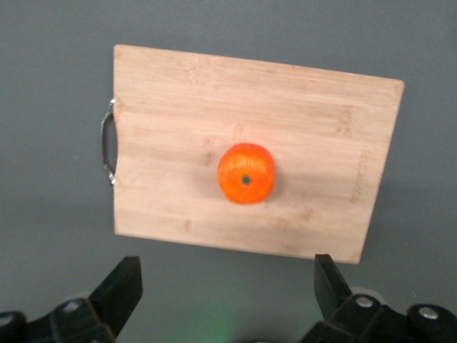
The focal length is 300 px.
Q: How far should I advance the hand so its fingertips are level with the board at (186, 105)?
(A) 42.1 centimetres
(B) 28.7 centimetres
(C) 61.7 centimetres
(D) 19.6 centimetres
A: D
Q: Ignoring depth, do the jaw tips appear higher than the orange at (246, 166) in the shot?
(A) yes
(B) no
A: B
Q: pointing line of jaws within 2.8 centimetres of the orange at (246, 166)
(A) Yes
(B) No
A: B
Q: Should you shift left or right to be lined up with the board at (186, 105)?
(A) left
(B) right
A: A
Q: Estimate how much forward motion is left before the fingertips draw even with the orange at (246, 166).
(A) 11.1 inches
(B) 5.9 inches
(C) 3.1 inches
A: B
